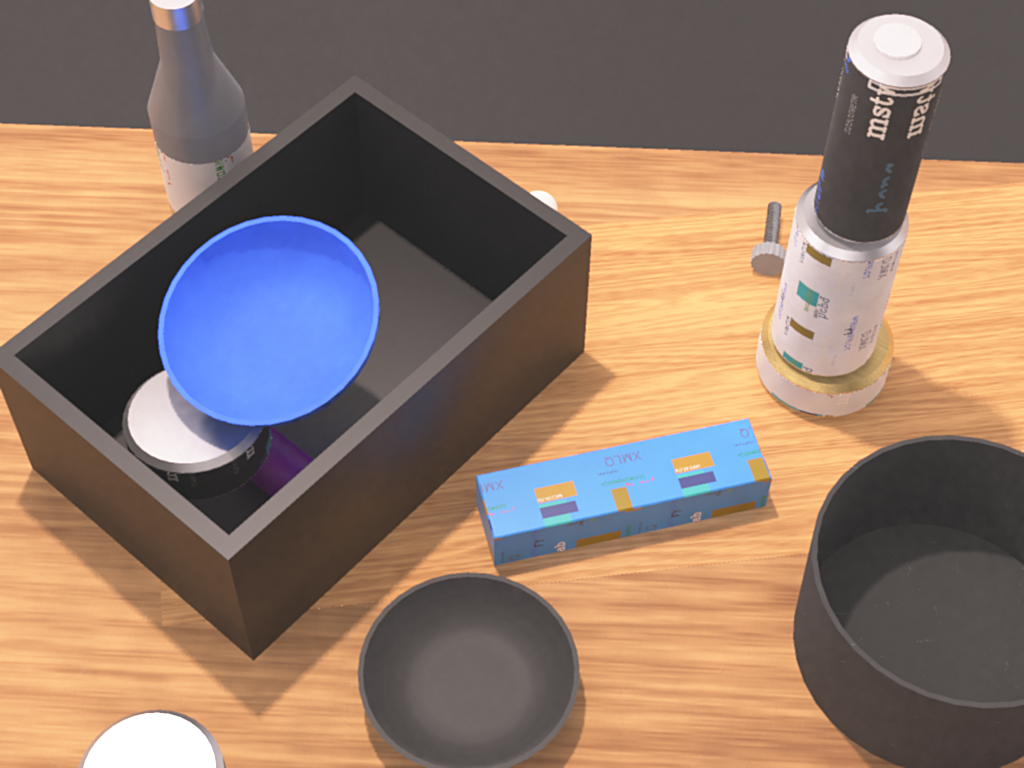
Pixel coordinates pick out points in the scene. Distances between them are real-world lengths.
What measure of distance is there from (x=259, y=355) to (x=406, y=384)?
112mm

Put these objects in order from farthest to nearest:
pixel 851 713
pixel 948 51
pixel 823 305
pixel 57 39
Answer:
1. pixel 57 39
2. pixel 823 305
3. pixel 851 713
4. pixel 948 51

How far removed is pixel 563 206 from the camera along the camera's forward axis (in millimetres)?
1250

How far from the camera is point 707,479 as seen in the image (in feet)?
3.549

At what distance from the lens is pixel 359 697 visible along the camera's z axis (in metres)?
1.036

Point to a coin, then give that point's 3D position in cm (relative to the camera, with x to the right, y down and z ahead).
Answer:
(897, 41), at (20.0, -17.8, 93.1)

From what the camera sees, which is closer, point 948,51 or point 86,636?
point 948,51

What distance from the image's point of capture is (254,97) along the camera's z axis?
2268 mm

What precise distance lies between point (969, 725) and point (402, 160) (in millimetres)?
499

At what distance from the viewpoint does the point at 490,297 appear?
119.7 cm

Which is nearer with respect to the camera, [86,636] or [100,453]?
[100,453]

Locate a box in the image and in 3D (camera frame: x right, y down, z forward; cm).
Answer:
(622, 491), at (6.6, 6.5, 107.6)

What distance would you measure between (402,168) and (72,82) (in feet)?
4.067

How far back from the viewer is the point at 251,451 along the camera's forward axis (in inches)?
41.46

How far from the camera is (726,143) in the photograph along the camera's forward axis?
2.227 meters

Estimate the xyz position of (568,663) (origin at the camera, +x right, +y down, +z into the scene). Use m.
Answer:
(0.032, 0.160, 1.025)

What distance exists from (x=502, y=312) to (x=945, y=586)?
0.313m

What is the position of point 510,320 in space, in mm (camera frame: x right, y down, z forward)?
(-1, -38, 1058)

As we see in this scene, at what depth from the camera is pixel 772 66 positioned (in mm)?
2304
